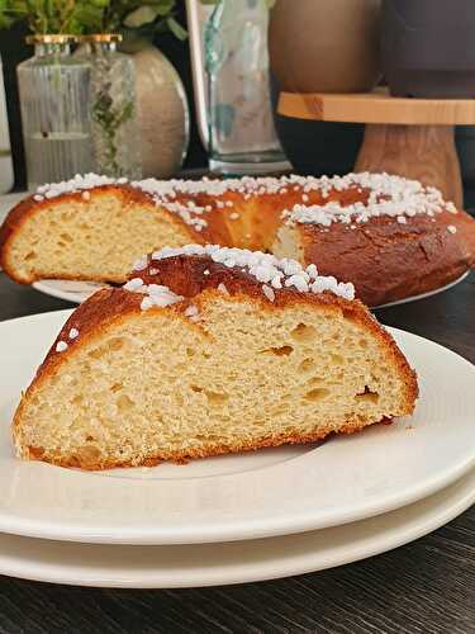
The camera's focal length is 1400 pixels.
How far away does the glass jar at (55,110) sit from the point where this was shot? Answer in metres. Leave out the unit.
0.85
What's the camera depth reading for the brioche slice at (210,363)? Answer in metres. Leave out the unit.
0.46
